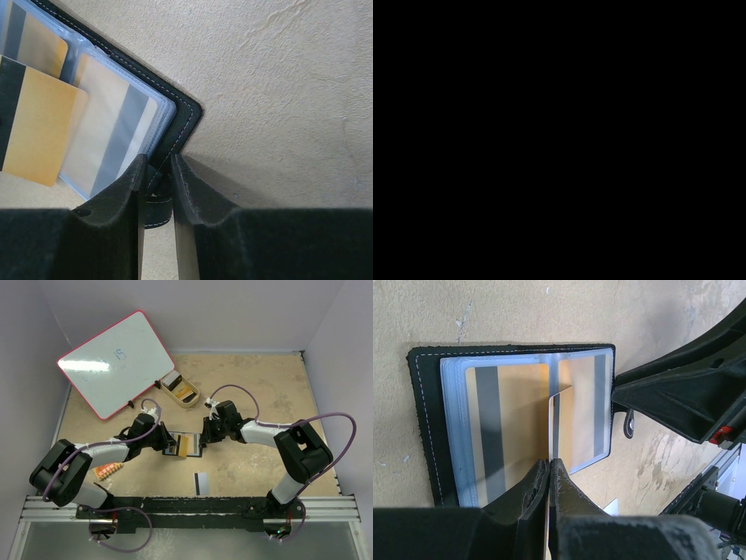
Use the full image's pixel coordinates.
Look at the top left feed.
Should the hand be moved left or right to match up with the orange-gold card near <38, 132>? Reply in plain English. To line up with the orange-gold card near <38, 132>, the gripper must shift left.
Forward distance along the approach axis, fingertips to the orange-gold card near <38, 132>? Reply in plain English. The along-axis distance from the fingertips to the orange-gold card near <38, 132> works out to 0.023 meters.
